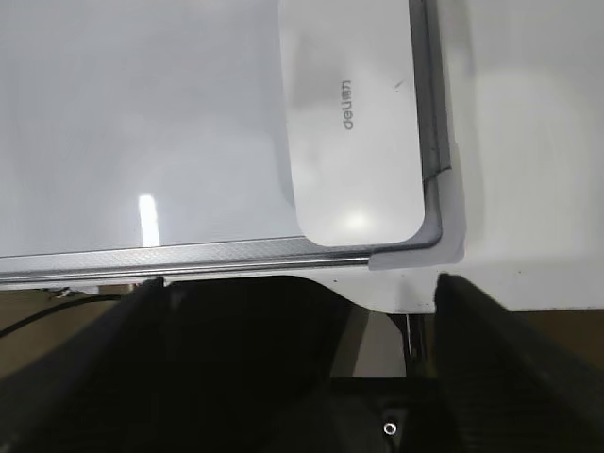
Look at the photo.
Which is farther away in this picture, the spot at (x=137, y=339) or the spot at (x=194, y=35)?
The spot at (x=194, y=35)
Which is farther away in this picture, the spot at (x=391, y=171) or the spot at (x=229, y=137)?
The spot at (x=229, y=137)
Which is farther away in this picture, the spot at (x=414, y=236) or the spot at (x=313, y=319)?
The spot at (x=313, y=319)
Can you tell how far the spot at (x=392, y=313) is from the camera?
Approximately 261 mm
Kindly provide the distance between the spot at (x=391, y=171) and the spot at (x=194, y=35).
Approximately 142 mm
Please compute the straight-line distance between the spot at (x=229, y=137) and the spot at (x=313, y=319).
Approximately 117 mm
